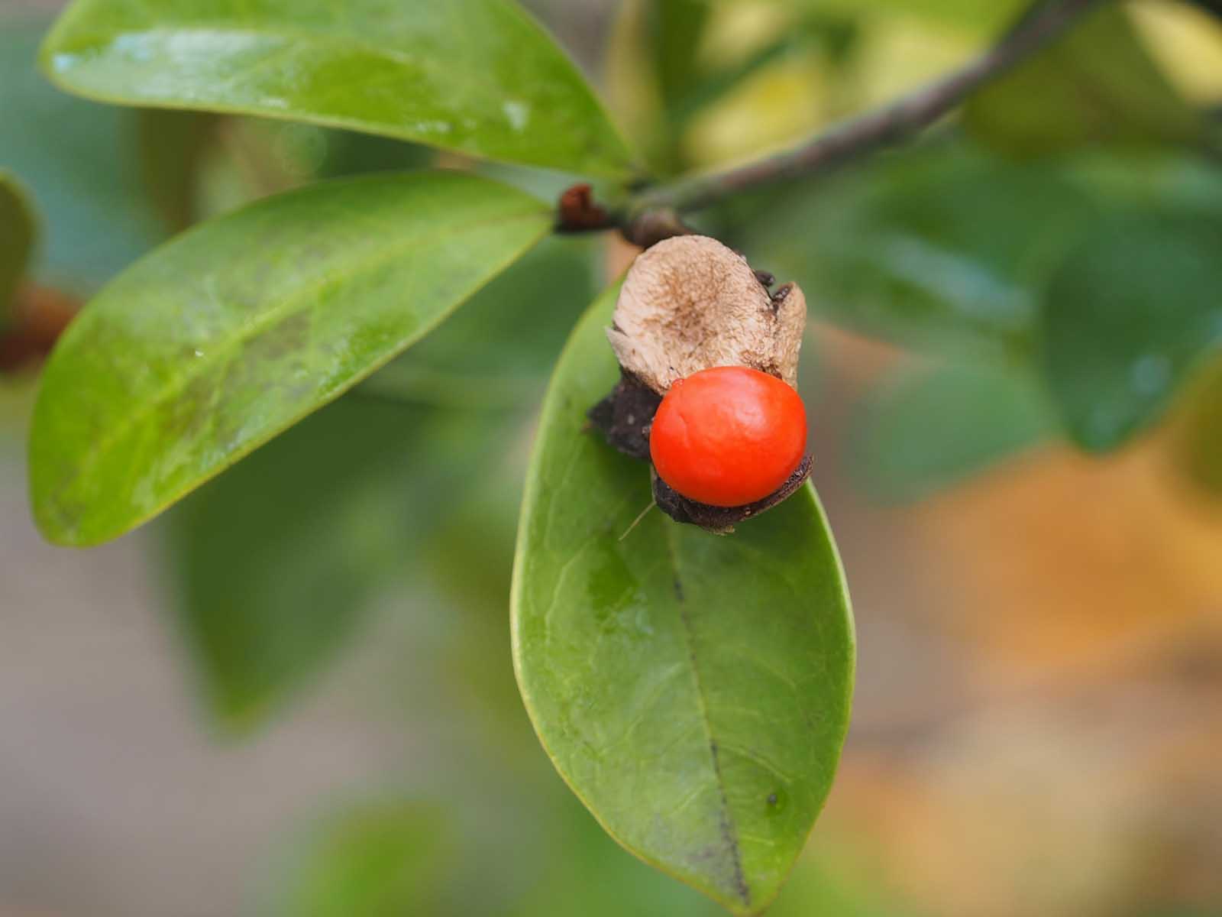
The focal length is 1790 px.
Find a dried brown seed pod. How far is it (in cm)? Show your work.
Pixel: (690, 339)
Opposite edges: (675, 517), (709, 238)
Span in the image = sqrt((709 - 675)^2 + (517 - 238)^2) = 281 px
Actual span ≈ 1.8 cm
Distance = focal length * actual span / span in the image = 1790 * 1.8 / 281 = 11.5 cm
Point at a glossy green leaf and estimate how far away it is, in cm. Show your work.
Pixel: (253, 334)
Opposite edges: (33, 470), (506, 187)
Span in the image = sqrt((506 - 33)^2 + (470 - 187)^2) = 551 px
Actual span ≈ 3.9 cm
Distance = focal length * actual span / span in the image = 1790 * 3.9 / 551 = 12.7 cm
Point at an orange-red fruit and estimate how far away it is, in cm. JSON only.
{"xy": [728, 435], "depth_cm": 10.5}
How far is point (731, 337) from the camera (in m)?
0.112
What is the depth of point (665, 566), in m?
0.120
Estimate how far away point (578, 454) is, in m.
0.120
